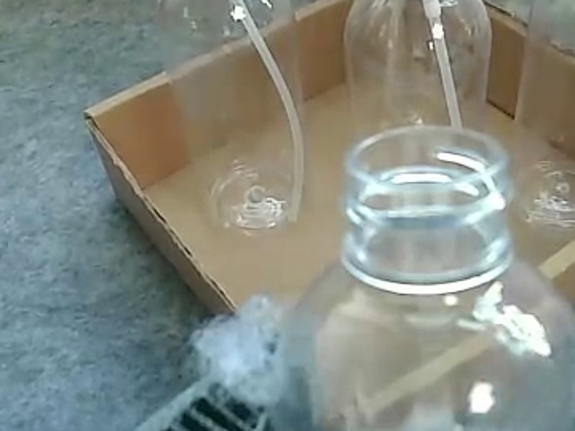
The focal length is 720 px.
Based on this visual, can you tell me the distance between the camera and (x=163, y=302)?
0.26 metres

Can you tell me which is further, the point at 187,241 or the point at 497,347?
the point at 187,241

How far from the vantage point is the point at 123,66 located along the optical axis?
358 mm

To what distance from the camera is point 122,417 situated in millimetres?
227

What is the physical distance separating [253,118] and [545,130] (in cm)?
9.8

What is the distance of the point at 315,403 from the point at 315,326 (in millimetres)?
12

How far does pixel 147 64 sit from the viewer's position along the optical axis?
1.170ft

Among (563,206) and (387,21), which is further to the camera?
(563,206)

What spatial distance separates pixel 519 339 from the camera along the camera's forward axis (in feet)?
0.35

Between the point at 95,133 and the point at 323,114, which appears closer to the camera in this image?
the point at 95,133

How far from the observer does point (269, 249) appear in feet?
0.87

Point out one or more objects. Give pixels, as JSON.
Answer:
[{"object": "cardboard box", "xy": [146, 195]}]

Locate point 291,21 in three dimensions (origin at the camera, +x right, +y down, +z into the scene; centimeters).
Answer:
(0.1, -6.2, 23.2)

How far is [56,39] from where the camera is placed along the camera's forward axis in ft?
1.25

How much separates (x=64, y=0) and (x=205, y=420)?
1.149ft

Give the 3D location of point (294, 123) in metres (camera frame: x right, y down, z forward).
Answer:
(0.003, -0.032, 0.253)

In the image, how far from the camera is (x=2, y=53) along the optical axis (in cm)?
37.7

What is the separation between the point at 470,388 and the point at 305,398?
0.03 m
